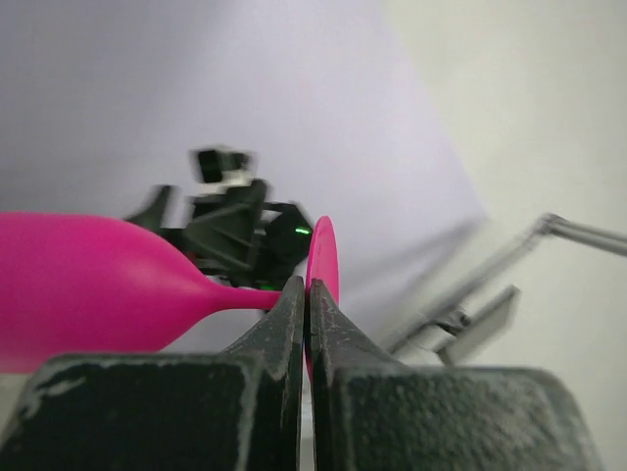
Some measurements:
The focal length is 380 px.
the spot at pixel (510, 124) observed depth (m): 0.947
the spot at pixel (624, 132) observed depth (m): 1.028
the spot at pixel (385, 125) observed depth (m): 0.839
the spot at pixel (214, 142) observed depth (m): 0.770
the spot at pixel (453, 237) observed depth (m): 0.970
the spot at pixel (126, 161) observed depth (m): 0.750
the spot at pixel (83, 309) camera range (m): 0.167
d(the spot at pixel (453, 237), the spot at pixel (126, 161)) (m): 0.769
